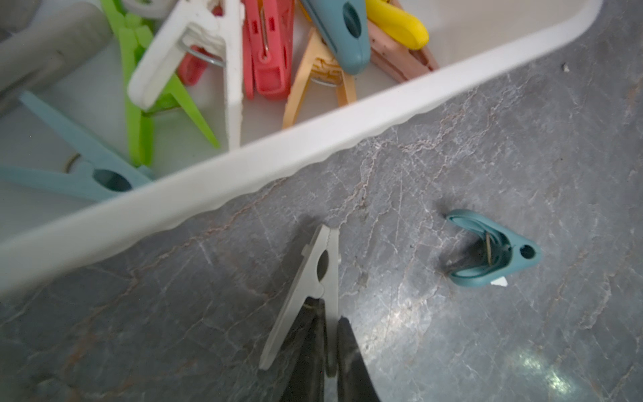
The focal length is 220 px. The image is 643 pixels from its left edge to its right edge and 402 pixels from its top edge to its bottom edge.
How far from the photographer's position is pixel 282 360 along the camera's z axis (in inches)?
3.60

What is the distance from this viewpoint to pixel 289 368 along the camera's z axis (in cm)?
9.2

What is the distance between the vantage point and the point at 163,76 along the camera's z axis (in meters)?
0.075

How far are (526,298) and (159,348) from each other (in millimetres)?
182

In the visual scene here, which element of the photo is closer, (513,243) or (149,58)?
(149,58)

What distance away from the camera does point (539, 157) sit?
146mm

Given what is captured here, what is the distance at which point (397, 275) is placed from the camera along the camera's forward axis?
0.360ft

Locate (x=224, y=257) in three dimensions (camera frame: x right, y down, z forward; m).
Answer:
(-0.042, 0.023, 0.092)

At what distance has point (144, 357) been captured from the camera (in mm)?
81

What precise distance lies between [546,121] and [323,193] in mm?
166

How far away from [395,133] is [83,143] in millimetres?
128

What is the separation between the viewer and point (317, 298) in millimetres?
92

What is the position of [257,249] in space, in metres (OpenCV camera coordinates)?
(-0.029, 0.020, 0.095)

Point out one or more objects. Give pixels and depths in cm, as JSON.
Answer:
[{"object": "grey clothespin", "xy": [314, 277], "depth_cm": 9.2}]

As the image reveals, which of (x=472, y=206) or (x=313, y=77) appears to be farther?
(x=472, y=206)

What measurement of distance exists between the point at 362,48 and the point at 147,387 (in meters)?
0.140

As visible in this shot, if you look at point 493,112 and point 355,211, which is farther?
point 493,112

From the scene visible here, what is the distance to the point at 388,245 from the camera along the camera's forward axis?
111mm
